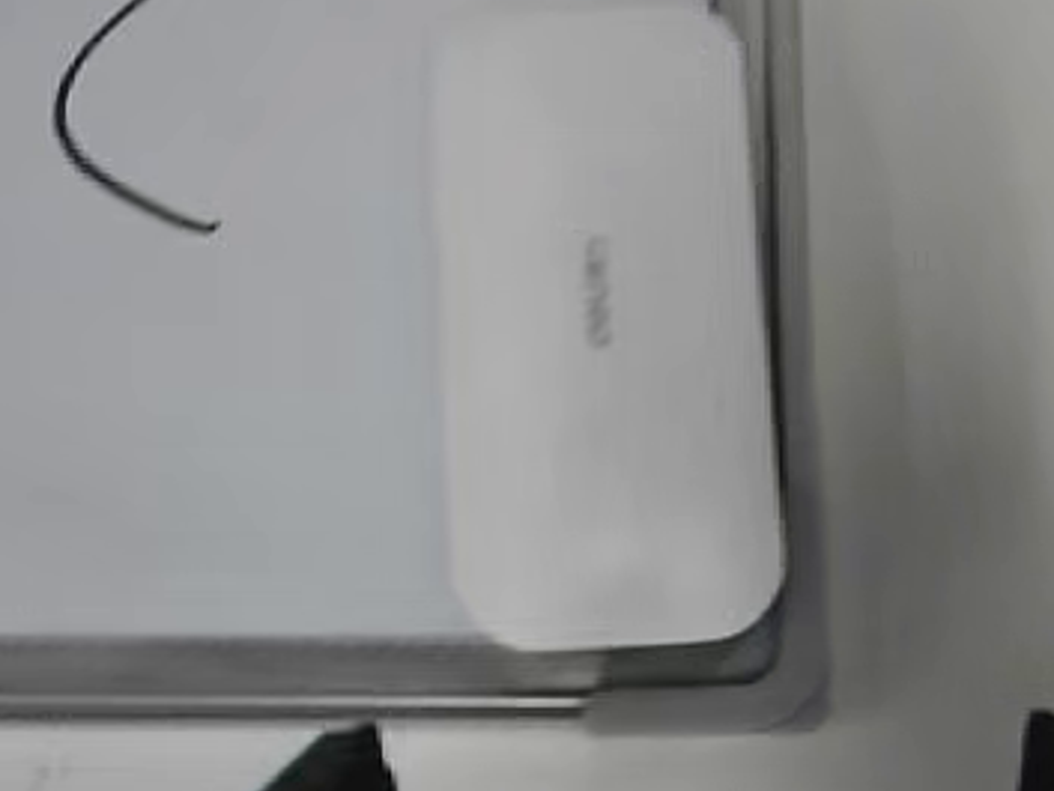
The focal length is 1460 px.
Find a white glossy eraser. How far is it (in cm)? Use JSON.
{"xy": [604, 329], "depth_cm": 28.1}
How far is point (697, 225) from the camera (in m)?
0.283
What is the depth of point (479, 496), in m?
0.275
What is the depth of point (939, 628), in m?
0.296
